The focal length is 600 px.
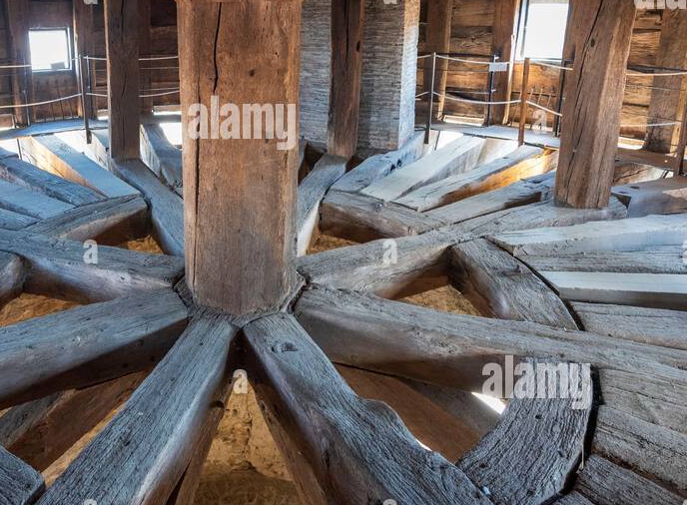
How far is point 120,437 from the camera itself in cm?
218

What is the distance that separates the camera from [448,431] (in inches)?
171

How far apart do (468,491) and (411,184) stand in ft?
12.2

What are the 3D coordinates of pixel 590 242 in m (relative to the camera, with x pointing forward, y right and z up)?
(4.33, 1.58, 0.10)

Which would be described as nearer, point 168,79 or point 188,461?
point 188,461

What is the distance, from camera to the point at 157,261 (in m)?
3.59

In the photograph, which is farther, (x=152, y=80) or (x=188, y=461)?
(x=152, y=80)

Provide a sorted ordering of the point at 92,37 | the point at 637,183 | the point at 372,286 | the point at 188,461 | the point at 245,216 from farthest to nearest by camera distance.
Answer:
the point at 92,37, the point at 637,183, the point at 372,286, the point at 245,216, the point at 188,461

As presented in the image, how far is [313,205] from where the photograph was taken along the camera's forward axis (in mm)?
5004

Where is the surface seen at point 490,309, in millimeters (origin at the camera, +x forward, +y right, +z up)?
(3895, 845, -315)

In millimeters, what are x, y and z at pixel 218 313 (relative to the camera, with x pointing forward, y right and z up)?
(3093, -654, -306)

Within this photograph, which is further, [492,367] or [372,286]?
[372,286]

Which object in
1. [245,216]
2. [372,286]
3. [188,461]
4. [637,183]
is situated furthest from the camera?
[637,183]

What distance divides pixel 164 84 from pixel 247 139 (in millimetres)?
8462

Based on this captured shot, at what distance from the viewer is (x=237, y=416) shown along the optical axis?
600 cm

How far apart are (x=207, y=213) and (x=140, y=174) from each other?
2.72m

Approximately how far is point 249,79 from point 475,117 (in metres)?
8.33

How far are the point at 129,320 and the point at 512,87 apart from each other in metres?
8.66

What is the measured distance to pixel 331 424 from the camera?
2.38 m

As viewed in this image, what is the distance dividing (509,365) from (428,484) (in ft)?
3.03

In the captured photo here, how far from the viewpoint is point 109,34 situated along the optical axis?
5445 millimetres

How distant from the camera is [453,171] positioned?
653 centimetres

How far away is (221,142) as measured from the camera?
9.22 feet
